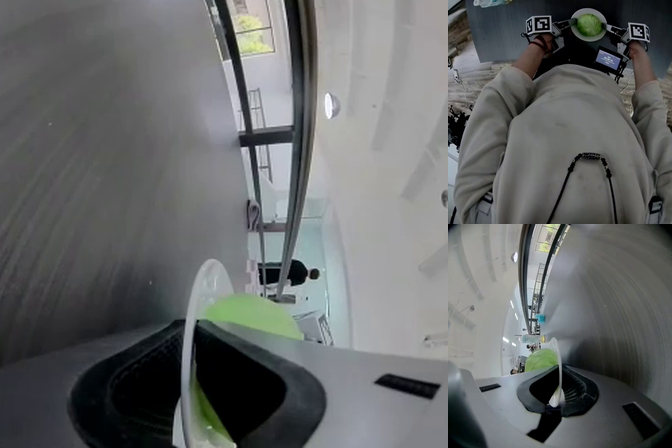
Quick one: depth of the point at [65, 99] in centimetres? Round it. 6 centimeters
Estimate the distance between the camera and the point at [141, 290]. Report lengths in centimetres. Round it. 11 centimeters
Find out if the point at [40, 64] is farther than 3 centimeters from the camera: yes
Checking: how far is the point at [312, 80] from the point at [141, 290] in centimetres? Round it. 70 centimeters
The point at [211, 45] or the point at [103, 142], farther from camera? the point at [211, 45]
